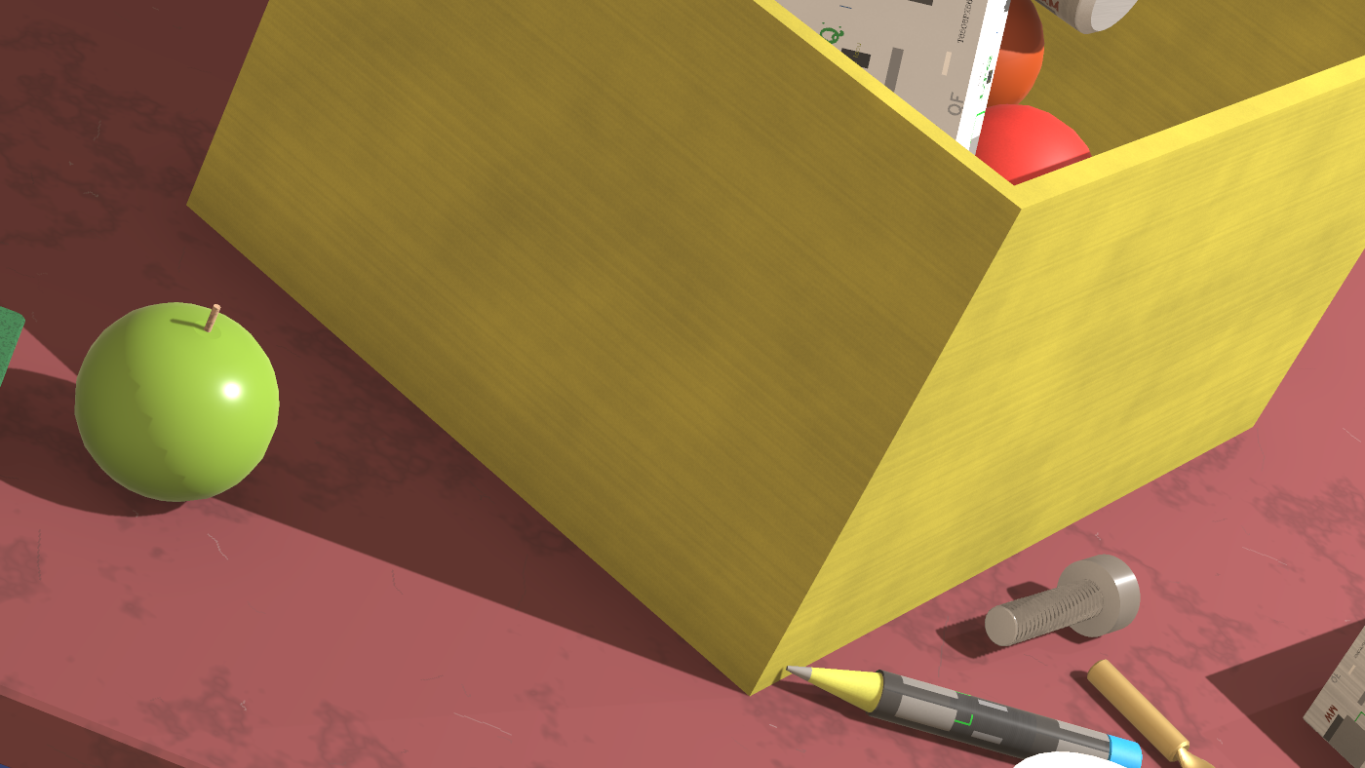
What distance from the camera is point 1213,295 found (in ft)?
4.56

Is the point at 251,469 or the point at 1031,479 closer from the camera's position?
the point at 251,469

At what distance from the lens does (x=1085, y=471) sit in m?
1.41

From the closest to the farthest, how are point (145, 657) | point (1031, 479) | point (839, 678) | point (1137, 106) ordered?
point (145, 657), point (839, 678), point (1031, 479), point (1137, 106)

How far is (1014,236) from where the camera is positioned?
1.16 meters

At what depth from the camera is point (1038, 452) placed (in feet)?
4.41

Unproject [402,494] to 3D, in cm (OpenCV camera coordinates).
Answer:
(-10.1, 4.0, 127.4)

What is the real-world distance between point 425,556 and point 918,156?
0.23 metres

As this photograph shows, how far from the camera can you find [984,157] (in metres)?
1.42

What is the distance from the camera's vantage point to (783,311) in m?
1.21

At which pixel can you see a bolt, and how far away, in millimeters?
[1074,603], 1359 millimeters

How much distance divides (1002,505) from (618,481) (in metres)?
0.17

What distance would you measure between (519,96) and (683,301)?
3.80 inches

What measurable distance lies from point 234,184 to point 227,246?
2.4 centimetres

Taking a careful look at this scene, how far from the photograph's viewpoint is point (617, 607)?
1.27 m

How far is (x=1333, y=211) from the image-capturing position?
1.45 metres

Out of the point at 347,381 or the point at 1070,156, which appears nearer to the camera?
the point at 347,381

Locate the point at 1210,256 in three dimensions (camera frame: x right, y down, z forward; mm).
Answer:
(202, -49, 1352)
